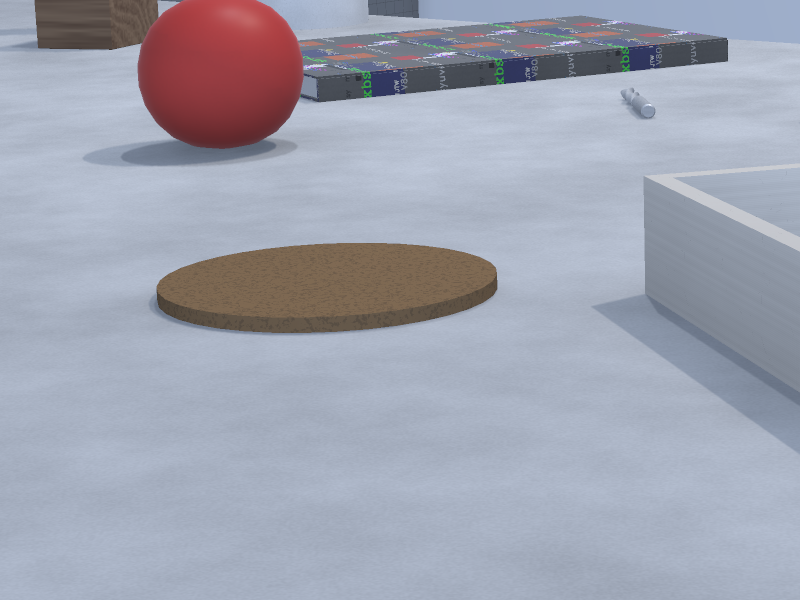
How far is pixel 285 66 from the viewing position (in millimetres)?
823

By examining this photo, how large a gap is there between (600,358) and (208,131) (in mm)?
339

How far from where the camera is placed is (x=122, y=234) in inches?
26.95

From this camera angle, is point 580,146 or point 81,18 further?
point 81,18

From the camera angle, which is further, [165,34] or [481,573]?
[165,34]

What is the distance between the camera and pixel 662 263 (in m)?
0.561

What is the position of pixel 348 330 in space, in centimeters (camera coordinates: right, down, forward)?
(-1.3, 0.8, 55.0)

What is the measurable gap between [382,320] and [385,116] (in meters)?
0.369

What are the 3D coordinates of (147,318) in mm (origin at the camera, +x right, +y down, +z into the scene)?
(-66, 5, 572)

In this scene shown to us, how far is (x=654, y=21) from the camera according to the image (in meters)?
5.302

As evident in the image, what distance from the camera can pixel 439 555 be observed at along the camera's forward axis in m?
0.386

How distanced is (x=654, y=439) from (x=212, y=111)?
399mm

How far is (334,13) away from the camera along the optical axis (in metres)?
1.266

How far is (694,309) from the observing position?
0.540 m

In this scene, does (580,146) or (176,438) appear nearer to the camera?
(176,438)

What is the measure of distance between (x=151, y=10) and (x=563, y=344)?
746mm

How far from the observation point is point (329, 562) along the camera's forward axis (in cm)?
38.4
